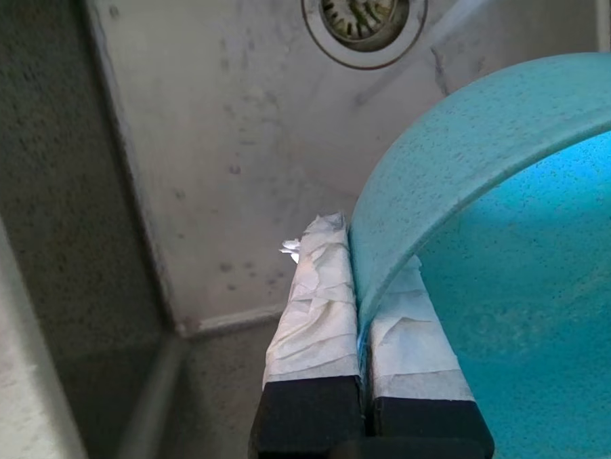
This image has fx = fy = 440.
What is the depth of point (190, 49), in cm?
39.0
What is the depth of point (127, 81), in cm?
38.7
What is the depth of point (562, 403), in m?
0.175
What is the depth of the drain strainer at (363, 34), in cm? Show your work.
True size ≈ 10.2 cm
Edges: (311, 34), (418, 34)
Size in pixels = 418 - 311 = 107 px
Depth = focal length * true size / size in pixels = 440 * 10.2 / 107 = 41.9 cm
